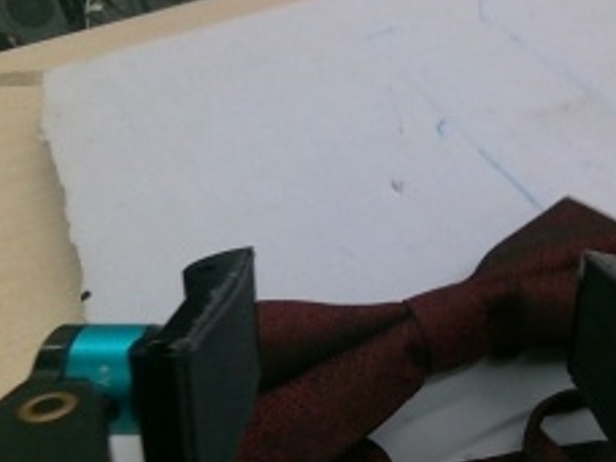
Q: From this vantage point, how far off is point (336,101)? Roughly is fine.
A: Roughly 22 cm
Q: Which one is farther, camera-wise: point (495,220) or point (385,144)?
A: Point (385,144)
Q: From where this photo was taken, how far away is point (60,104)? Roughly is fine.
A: Roughly 24 cm
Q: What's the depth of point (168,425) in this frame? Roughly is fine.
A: Roughly 7 cm
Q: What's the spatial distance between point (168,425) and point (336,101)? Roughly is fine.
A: Roughly 17 cm
